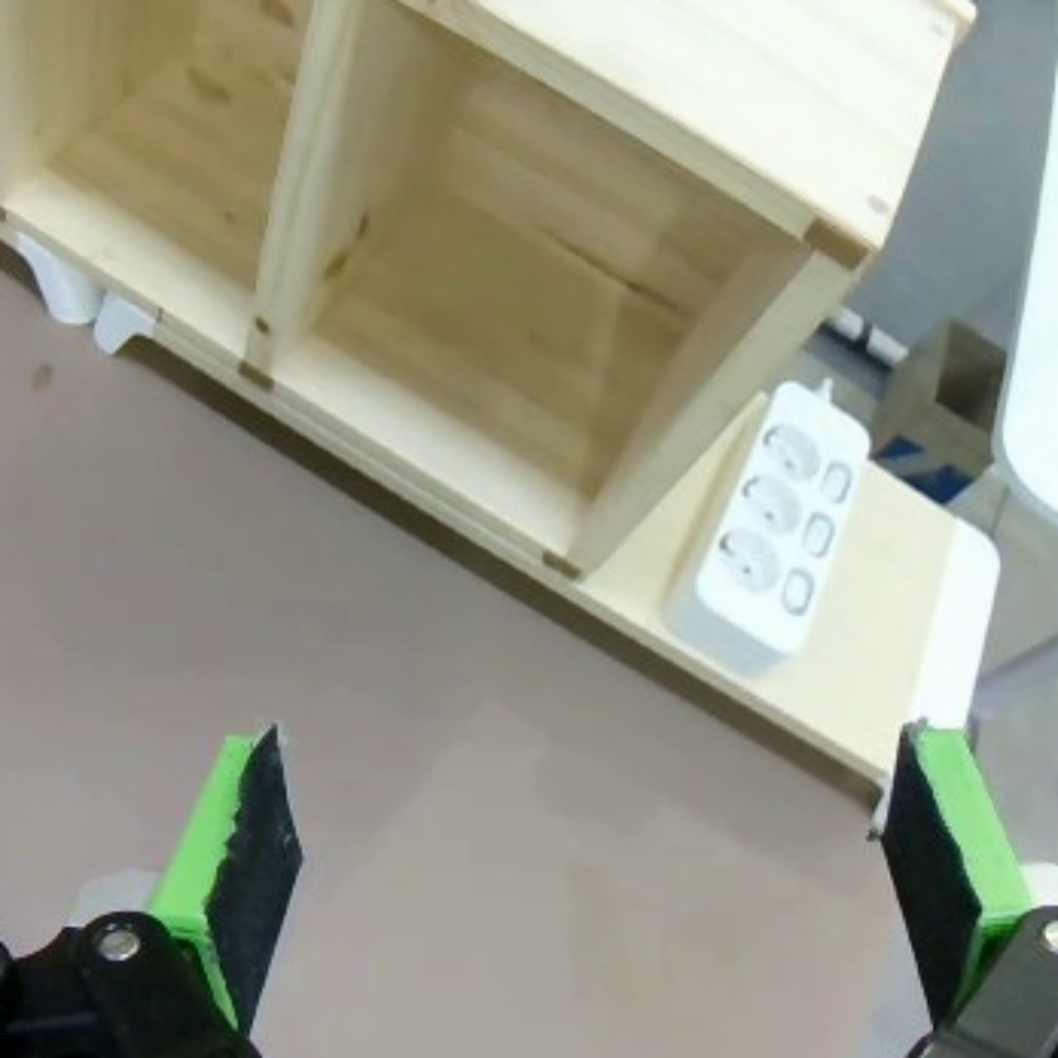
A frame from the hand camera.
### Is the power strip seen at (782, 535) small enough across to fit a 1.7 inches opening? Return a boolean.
False

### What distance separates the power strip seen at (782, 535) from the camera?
Roughly 23.7 inches.

